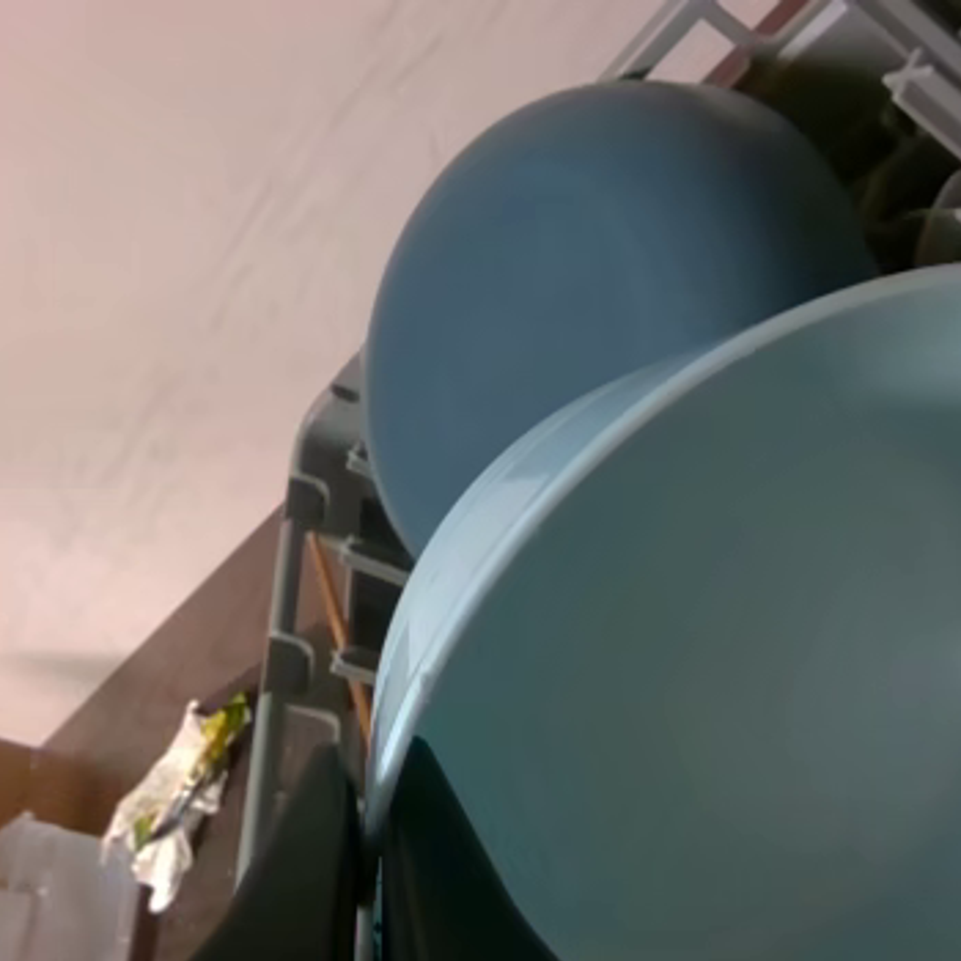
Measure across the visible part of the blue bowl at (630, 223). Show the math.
True size ≈ 16.8 cm
Edge pixels: (368, 390), (796, 132)
Size in the image = √((796 - 368)² + (390 - 132)²) = 500 px
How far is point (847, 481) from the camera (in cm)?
12.5
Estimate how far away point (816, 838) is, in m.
0.142
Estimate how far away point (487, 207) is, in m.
0.303
